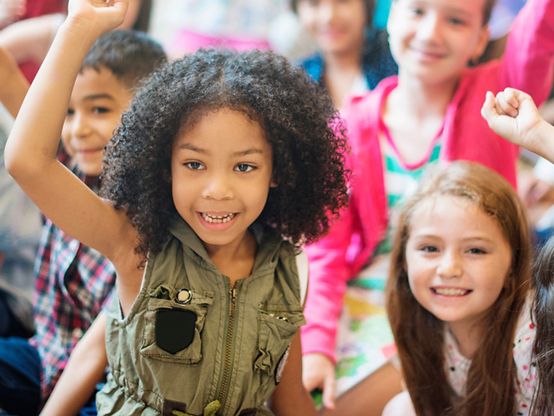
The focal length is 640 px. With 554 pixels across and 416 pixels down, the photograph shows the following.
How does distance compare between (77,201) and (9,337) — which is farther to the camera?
(9,337)

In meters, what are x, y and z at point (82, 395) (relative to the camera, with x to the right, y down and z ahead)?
(-0.32, 0.31, 1.10)

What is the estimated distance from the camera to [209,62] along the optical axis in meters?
0.98

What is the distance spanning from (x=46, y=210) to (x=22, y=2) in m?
1.25

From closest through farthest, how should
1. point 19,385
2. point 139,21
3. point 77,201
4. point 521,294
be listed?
point 77,201, point 521,294, point 19,385, point 139,21

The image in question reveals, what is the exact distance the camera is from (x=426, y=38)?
133cm

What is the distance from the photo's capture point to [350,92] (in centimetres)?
193

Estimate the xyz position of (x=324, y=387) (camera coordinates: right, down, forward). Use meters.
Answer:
(0.09, 0.34, 1.21)

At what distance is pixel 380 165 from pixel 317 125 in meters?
0.48

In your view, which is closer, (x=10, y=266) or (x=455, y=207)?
(x=455, y=207)

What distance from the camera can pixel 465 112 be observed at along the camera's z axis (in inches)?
54.6

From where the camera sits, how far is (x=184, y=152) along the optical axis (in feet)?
3.07

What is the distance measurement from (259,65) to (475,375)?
629 mm

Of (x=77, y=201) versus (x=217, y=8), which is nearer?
(x=77, y=201)

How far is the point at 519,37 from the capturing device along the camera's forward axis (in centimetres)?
131

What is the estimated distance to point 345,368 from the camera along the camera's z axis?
126 centimetres

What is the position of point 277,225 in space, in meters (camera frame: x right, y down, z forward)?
(0.00, 0.03, 1.08)

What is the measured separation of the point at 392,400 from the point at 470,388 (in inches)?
6.4

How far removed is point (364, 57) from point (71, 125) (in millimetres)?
950

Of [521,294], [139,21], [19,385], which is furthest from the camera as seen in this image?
[139,21]

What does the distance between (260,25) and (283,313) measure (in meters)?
1.41

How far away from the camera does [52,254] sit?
4.44ft

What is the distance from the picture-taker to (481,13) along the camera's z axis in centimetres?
137
